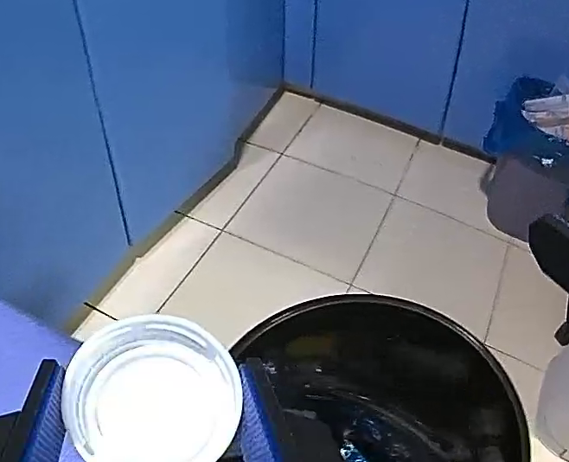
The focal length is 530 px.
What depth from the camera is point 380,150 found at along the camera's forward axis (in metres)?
1.342

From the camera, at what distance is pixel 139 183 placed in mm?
944

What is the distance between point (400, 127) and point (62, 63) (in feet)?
3.200

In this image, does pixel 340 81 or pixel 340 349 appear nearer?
pixel 340 349

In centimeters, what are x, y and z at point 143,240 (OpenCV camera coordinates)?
(-29.0, 1.8, 107.6)

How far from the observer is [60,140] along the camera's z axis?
70.5 centimetres

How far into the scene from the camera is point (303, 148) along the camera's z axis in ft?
4.332

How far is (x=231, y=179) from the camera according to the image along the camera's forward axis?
1.224 meters

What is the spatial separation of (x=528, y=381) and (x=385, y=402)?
620mm

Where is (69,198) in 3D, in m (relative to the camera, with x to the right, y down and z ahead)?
(-0.329, -0.052, 0.774)

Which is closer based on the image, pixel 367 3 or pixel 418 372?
pixel 418 372

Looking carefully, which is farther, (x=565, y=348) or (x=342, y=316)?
(x=565, y=348)

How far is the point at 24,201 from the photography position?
67.8 centimetres

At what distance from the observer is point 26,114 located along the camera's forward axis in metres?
0.624

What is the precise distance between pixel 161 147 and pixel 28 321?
2.421 ft

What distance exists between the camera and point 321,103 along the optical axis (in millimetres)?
1469

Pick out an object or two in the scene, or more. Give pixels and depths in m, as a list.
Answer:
- white plastic cup (153,414): 0.112 m
- black trash bin (456,354): 0.356 m

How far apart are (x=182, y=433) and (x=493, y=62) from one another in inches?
48.20
